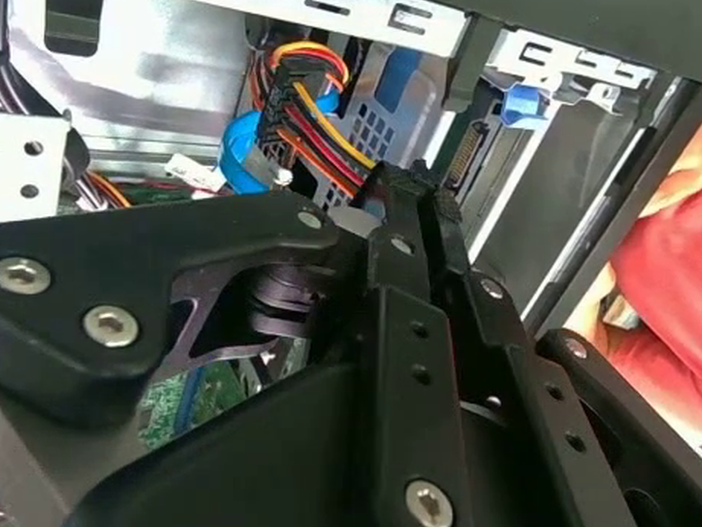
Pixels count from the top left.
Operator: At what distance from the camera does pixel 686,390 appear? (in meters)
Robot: 0.768
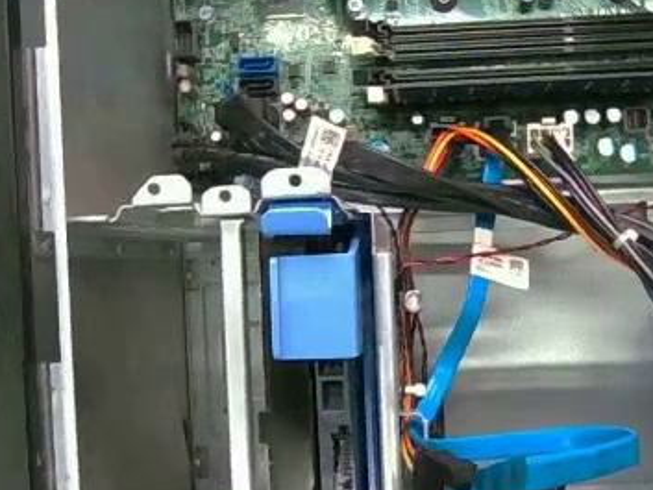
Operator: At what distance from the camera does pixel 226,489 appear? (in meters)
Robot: 0.342
